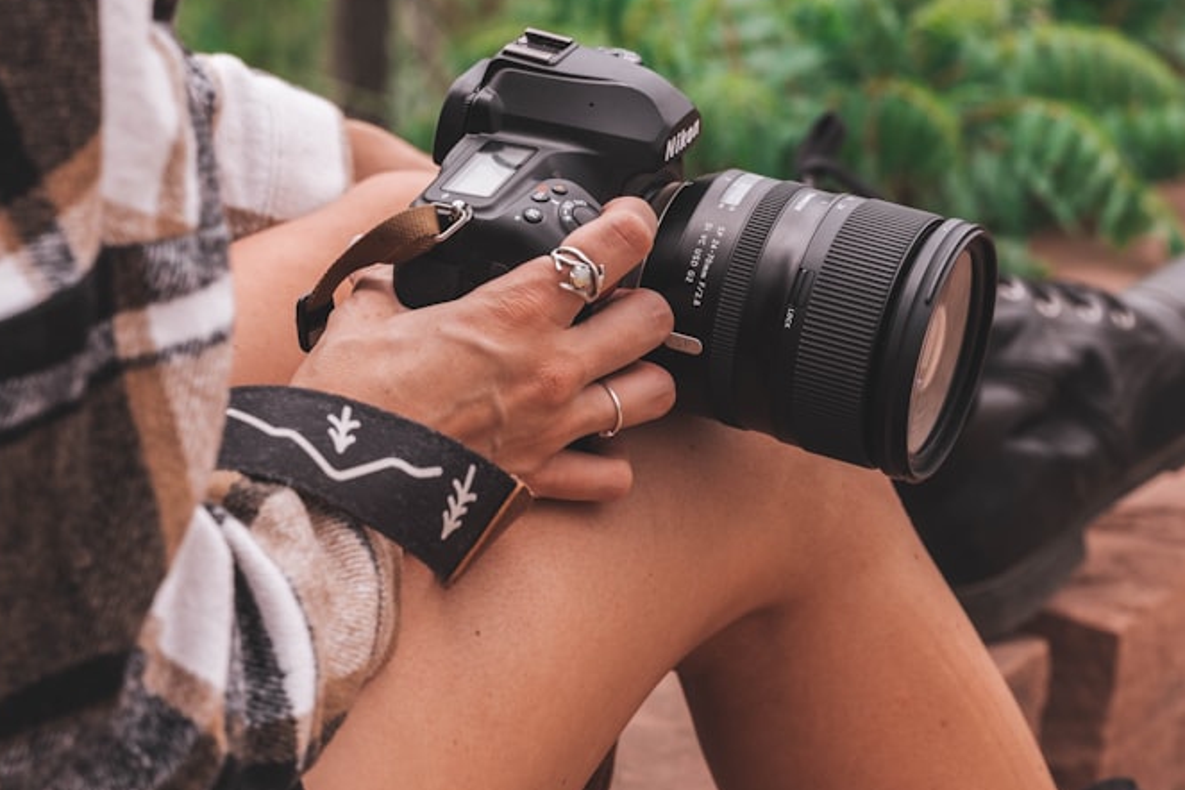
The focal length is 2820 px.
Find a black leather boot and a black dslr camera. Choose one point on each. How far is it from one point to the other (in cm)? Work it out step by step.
Black leather boot: at (1089, 417), depth ≈ 123.0 cm
Black dslr camera: at (722, 254), depth ≈ 96.2 cm
Difference in the image plane ≈ 19.0 cm
Depth difference = 123.0 - 96.2 = 26.8 cm
Total distance = sqrt(difference in the image plane^2 + depth difference^2) = sqrt(19.0^2 + 26.8^2) = 32.9 cm
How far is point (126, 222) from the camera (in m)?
0.75
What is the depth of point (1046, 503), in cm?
120.6
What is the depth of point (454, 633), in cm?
87.2
